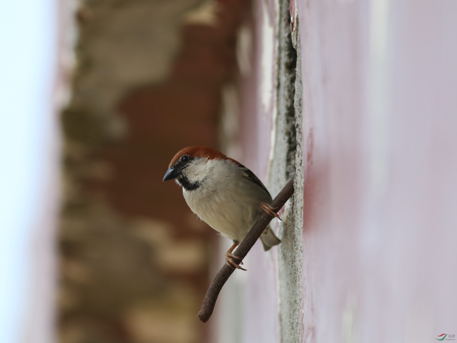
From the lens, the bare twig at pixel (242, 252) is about 493 millimeters away.
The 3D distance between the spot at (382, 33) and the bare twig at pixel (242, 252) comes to 186 millimeters.
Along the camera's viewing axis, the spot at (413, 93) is 357 millimeters out.
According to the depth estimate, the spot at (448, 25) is 346 millimeters from the camera.
